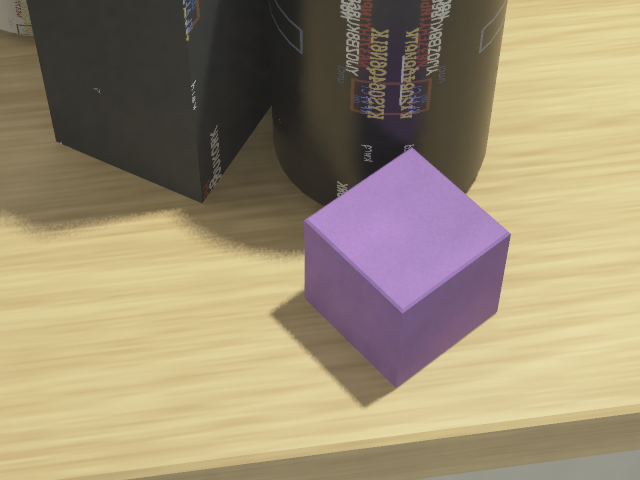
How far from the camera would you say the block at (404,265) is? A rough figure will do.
47 centimeters

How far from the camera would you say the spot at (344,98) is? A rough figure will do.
48 centimeters

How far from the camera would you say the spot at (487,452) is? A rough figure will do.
50 centimeters

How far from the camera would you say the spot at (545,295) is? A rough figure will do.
51 centimeters

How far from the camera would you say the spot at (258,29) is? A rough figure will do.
52 centimeters

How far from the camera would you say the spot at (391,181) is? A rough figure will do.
48 centimeters

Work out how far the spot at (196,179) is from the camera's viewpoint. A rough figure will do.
52 centimeters

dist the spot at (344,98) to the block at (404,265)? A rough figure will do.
6 centimeters

